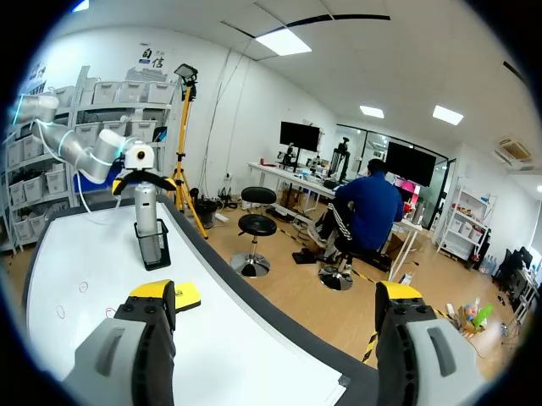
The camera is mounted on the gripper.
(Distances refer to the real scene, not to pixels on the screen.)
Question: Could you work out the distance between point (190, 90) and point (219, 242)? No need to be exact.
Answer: 1.7 meters

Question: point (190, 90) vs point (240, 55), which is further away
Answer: point (240, 55)

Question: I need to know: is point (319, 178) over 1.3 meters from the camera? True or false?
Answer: true

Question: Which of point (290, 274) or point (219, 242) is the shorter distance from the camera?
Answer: point (290, 274)

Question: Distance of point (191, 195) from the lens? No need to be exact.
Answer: 2.1 meters

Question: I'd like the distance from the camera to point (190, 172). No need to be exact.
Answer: 2.4 meters

